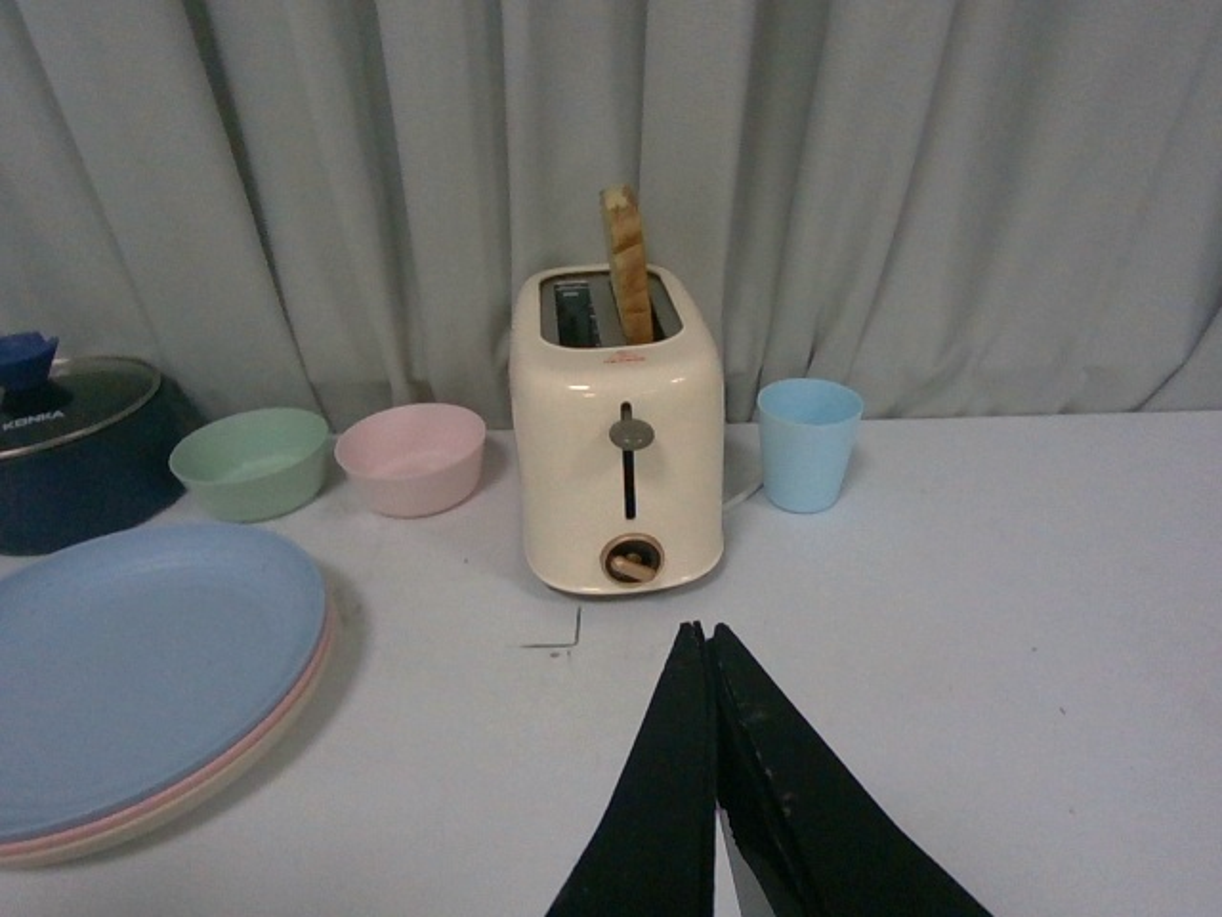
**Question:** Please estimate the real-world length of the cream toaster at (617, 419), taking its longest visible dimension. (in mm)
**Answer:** ~188 mm

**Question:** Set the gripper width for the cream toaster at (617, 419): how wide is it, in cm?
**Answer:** ~12.1 cm

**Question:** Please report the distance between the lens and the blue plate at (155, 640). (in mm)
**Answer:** ~467 mm

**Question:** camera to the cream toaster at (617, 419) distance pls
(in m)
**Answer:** ~0.423 m

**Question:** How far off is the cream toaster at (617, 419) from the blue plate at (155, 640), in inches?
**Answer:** ~12.6 in

